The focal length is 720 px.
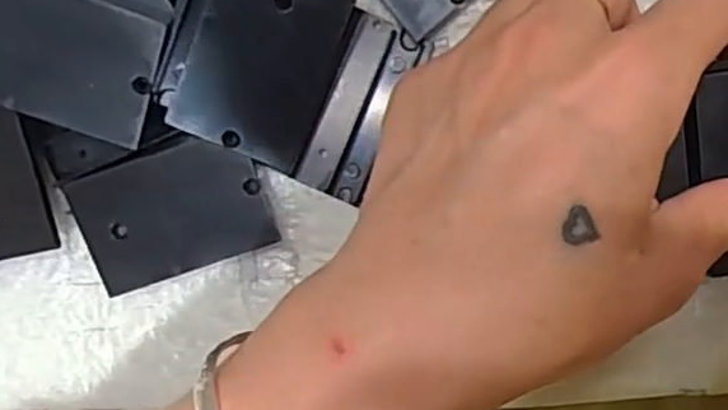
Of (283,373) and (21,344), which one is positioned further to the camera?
(21,344)

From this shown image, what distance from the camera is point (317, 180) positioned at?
23.3cm

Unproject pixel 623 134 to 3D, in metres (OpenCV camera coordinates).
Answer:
(0.054, -0.015, 0.144)

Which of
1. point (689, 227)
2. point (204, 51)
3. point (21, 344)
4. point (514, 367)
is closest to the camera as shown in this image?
point (514, 367)

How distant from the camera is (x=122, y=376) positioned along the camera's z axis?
24.4 cm

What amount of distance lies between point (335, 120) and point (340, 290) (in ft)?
0.282

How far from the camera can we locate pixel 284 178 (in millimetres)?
233

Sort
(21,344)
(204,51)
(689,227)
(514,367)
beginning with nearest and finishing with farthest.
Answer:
1. (514,367)
2. (689,227)
3. (204,51)
4. (21,344)

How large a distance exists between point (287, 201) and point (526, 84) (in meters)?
0.101

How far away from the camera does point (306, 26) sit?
219 mm

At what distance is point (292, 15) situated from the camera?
8.59 inches

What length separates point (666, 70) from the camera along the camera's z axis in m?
0.147

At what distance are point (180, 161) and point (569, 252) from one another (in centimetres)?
13.0

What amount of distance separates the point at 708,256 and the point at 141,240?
166 mm

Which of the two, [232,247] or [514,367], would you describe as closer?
[514,367]

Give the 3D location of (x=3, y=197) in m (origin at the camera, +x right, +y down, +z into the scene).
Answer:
(-0.103, 0.000, 0.238)

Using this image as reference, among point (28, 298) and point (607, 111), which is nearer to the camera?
point (607, 111)

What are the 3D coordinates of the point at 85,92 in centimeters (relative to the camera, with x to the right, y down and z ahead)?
(-7.4, -3.0, 22.2)

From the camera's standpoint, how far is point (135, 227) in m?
0.236

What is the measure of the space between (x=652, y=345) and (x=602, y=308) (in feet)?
0.315

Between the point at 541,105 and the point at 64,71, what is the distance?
5.42 inches

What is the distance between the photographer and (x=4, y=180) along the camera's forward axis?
0.237 m

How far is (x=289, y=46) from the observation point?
22.0cm
